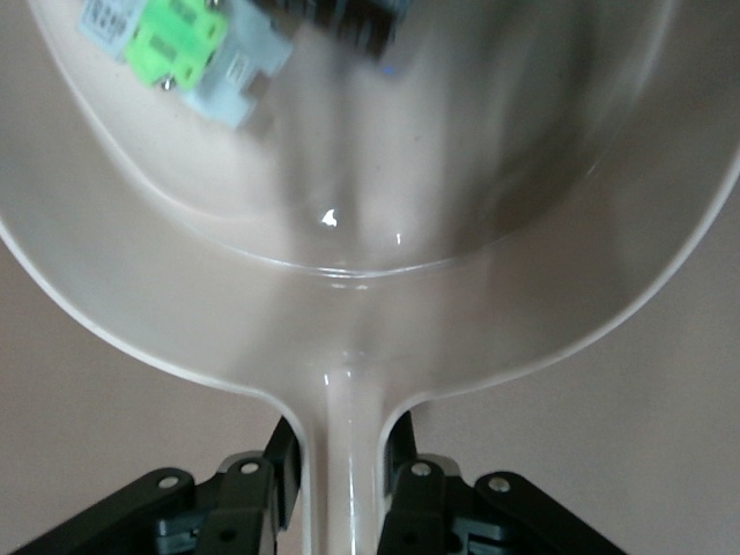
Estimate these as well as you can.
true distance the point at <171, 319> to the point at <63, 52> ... 10.0 cm.
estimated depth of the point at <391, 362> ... 15.5 cm.
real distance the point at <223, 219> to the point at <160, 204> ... 2.5 cm.
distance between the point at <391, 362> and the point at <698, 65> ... 13.1 cm.
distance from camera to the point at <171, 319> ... 15.3 cm.
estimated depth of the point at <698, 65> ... 13.1 cm.
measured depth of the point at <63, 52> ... 15.3 cm.
